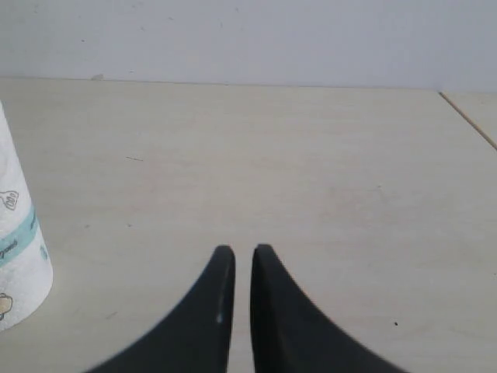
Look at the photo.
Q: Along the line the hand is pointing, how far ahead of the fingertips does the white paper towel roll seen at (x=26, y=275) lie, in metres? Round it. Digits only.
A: 0.14
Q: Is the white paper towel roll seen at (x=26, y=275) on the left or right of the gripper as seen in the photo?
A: left
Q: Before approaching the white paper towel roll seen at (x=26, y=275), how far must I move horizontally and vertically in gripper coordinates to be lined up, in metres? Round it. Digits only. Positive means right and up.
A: (-0.16, -0.10)
